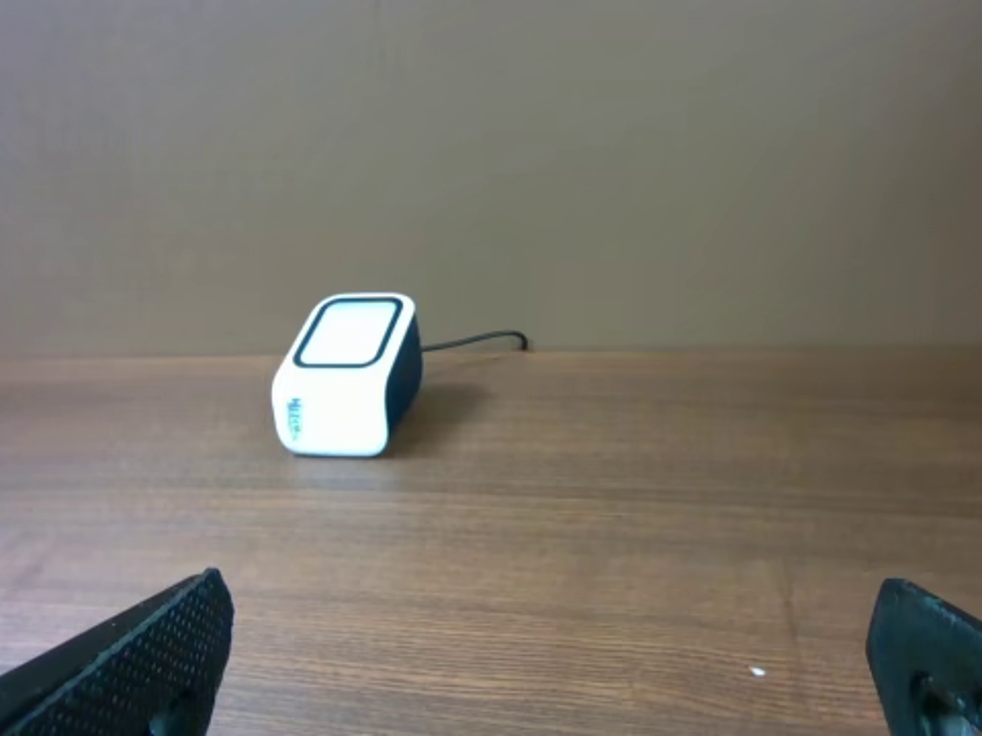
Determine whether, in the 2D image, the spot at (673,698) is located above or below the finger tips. below
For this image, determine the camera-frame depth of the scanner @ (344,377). about 47.5cm
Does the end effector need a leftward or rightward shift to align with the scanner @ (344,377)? left
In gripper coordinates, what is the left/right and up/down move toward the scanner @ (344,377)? 15.0cm to the left; 13.4cm down
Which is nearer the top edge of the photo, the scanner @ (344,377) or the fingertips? the scanner @ (344,377)
